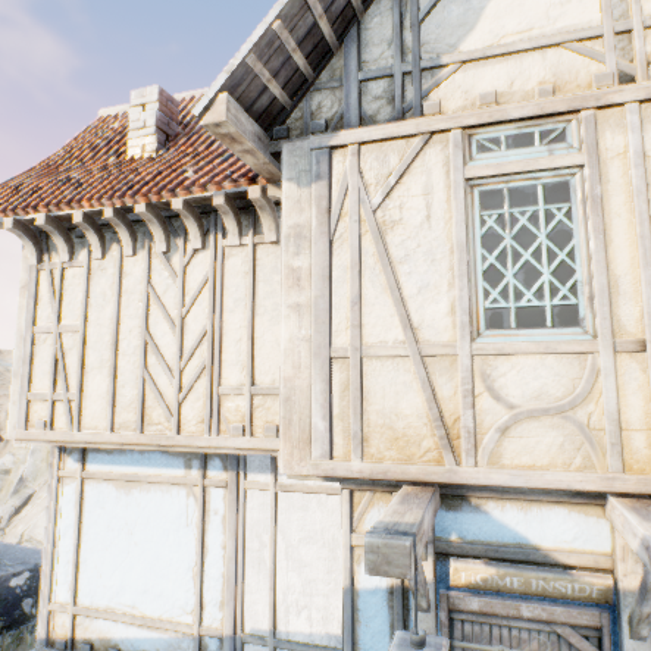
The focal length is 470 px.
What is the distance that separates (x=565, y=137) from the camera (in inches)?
141

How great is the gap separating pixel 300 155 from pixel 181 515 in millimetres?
4859

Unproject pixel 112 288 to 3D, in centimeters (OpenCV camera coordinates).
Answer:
(-280, -50, 639)

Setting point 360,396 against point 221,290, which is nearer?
point 360,396

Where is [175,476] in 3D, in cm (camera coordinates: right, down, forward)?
(-198, 200, 644)

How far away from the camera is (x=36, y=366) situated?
6696 mm

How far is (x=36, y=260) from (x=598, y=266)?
696 cm

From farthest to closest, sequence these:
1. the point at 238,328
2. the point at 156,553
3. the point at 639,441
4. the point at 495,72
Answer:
the point at 156,553, the point at 238,328, the point at 495,72, the point at 639,441

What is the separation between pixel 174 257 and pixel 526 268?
4.34m

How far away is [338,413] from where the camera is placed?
3989 millimetres

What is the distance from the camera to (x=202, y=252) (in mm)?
5984

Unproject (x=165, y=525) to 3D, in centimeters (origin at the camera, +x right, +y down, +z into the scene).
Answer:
(-211, 264, 646)

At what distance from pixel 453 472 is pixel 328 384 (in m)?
1.22

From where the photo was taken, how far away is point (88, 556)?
6.82 metres

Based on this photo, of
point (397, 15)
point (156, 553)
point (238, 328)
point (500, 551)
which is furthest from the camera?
point (156, 553)

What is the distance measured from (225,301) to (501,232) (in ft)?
11.2

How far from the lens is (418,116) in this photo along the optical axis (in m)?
4.18

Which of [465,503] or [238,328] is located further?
[238,328]

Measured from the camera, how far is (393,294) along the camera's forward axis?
153 inches

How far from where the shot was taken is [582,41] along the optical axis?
379 cm

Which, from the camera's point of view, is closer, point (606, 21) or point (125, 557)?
point (606, 21)

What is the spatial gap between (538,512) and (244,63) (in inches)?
170

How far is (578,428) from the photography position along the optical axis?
337 centimetres
